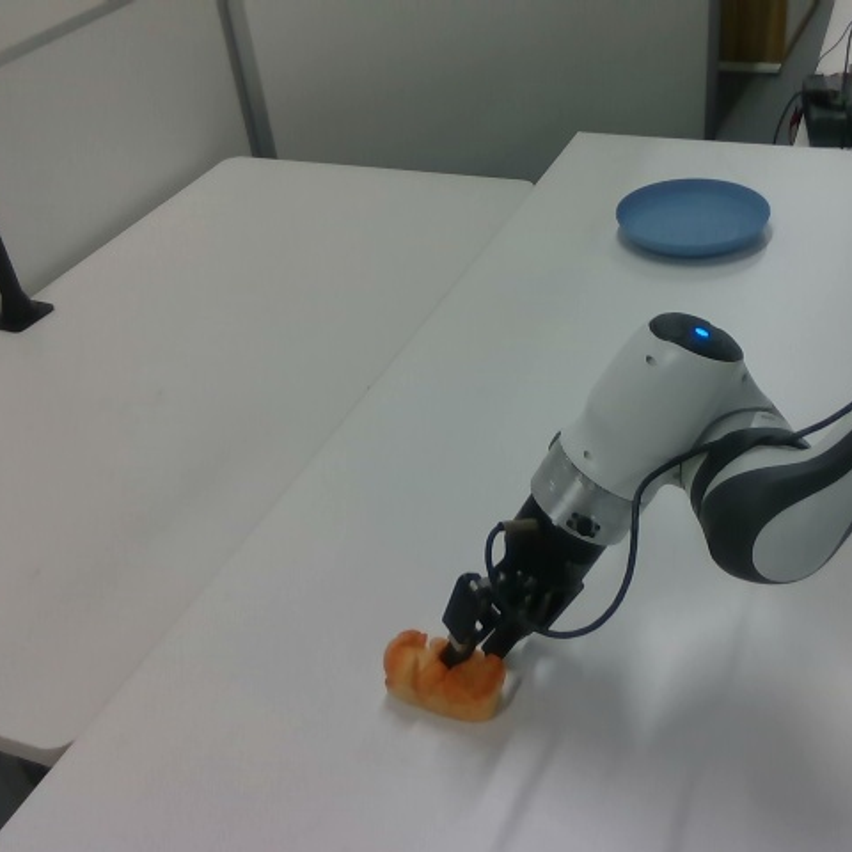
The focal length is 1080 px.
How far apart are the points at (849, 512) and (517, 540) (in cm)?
25.2
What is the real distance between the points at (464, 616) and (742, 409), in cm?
26.9
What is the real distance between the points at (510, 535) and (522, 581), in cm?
3.8
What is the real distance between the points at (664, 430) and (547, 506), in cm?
11.1
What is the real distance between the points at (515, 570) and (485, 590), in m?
0.03
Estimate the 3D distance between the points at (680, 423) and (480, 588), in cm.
20.8
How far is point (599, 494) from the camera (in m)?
0.80
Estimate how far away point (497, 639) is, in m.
0.94
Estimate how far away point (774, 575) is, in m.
0.76
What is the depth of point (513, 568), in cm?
85.0
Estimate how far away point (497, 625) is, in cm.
87.5
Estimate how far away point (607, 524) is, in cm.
81.3
